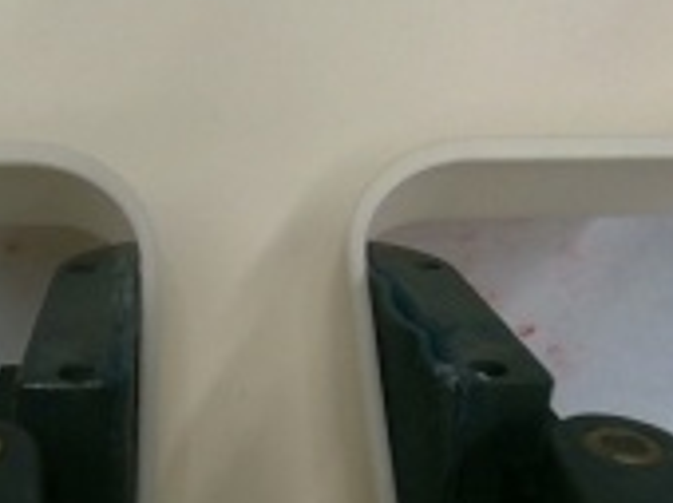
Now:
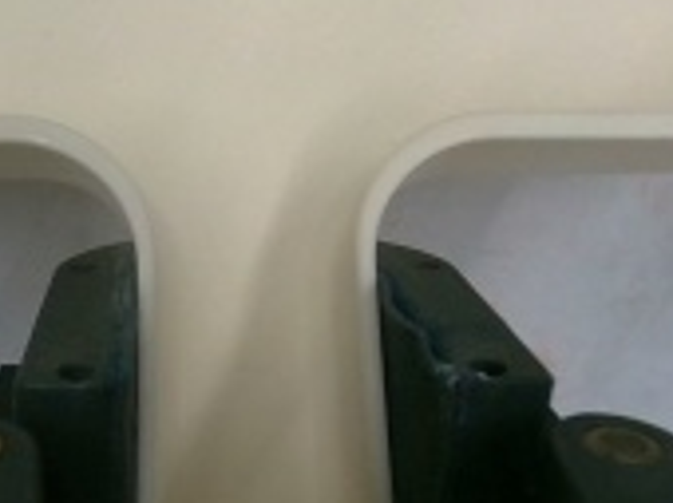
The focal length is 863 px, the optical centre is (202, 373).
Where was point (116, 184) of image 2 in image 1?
moved
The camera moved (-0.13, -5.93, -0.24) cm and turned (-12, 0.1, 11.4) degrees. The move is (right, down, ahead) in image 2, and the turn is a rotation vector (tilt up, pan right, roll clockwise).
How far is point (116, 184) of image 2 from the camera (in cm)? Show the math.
In image 1: it moved, so can't triangulate
Depth ≈ 8.6 cm
